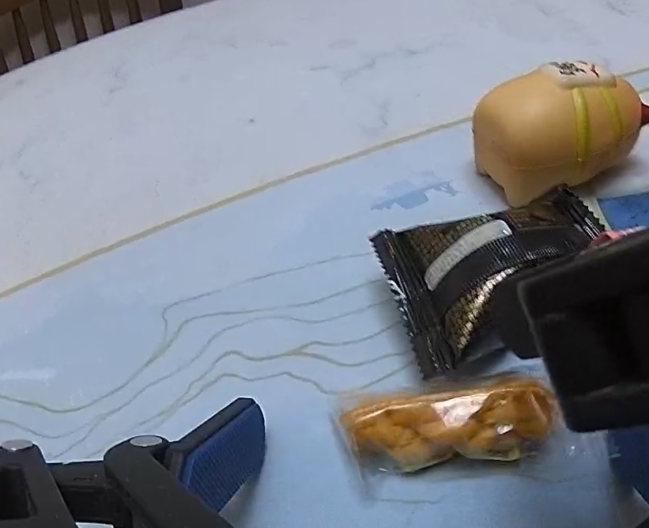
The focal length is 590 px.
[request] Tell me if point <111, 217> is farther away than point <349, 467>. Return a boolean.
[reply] true
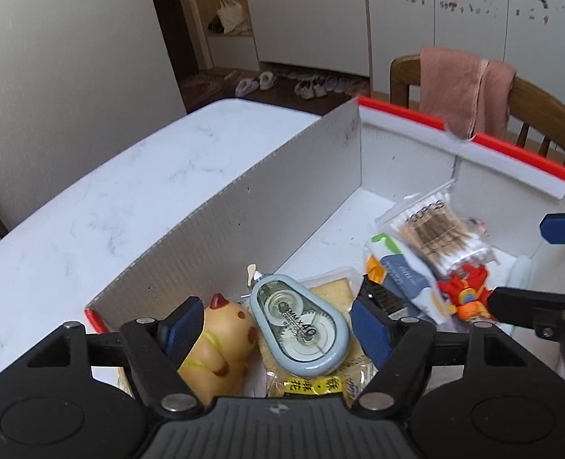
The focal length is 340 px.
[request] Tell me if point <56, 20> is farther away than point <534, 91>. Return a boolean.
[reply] true
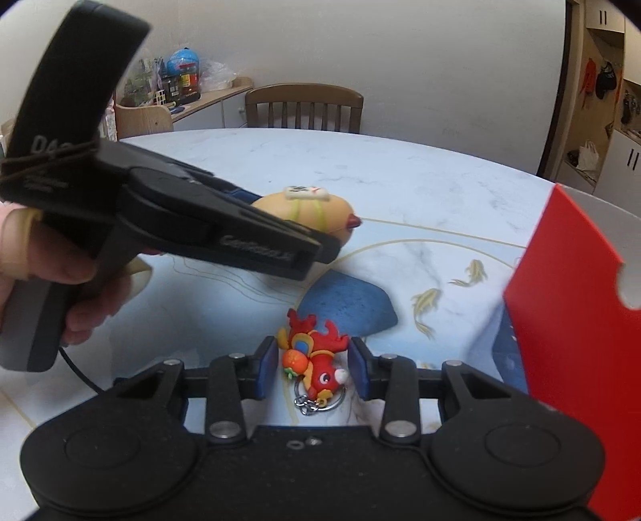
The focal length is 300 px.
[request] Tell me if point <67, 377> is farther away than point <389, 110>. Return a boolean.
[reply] false
